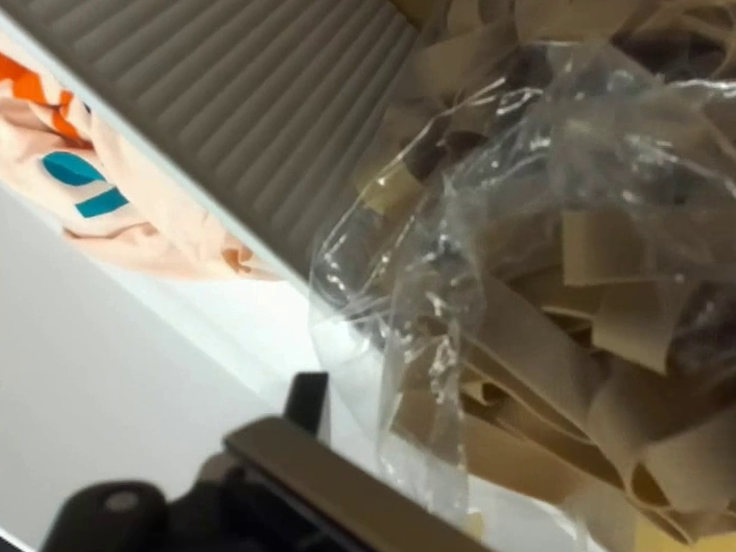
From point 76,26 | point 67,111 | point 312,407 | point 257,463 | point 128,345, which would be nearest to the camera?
point 257,463

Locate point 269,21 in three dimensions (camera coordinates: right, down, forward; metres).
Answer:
(-0.032, -0.085, 0.257)

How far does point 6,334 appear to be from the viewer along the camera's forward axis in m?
0.450

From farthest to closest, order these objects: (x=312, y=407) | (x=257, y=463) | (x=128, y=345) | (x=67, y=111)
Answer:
(x=128, y=345), (x=67, y=111), (x=312, y=407), (x=257, y=463)

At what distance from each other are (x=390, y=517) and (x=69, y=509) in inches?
1.72

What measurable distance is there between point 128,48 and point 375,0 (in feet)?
0.444

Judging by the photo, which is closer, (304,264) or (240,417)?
(304,264)

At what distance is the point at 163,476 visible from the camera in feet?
1.566

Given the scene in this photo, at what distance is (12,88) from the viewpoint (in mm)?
357

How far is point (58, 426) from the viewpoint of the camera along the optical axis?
45.1cm

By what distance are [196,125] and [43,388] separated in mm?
299

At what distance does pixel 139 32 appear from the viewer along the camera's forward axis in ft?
0.699

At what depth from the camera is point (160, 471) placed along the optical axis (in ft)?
1.566

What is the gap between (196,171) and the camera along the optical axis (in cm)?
20.4

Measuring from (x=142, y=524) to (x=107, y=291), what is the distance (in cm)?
41.3

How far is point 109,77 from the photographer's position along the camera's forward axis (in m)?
0.199

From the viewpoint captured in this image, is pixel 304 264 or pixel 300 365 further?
pixel 300 365

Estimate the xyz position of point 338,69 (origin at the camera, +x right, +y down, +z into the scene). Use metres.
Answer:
(-0.010, -0.073, 0.271)

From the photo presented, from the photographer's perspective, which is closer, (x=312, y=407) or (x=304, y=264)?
(x=312, y=407)

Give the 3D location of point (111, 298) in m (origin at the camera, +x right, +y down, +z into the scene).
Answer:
(-0.162, 0.015, 0.489)

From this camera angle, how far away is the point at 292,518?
10.0cm

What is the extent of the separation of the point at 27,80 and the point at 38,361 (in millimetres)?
177
